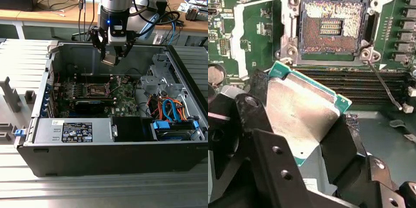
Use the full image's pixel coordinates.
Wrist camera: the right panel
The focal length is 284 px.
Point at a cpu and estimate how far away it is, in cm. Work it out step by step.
Location: (304, 111)
Edge pixels: (267, 86), (325, 134)
Apparent size = √((325 - 267)² + (134 - 86)²) = 75 px
Actual size ≈ 4.1 cm
Distance = focal length × actual size / apparent size = 284 × 4.1 / 75 = 15.5 cm
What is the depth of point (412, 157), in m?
0.261
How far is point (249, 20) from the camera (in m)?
0.259
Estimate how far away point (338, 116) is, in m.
0.148
